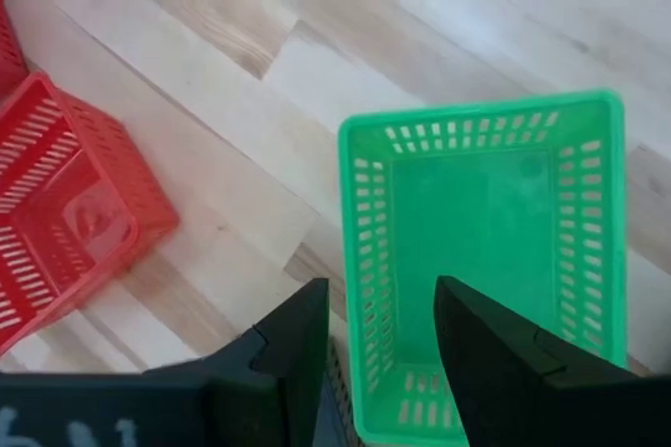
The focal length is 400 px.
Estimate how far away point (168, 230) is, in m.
0.269
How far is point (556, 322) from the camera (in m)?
0.215
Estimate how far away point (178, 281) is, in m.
0.278
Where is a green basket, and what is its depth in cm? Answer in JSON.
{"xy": [363, 360], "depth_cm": 18.6}
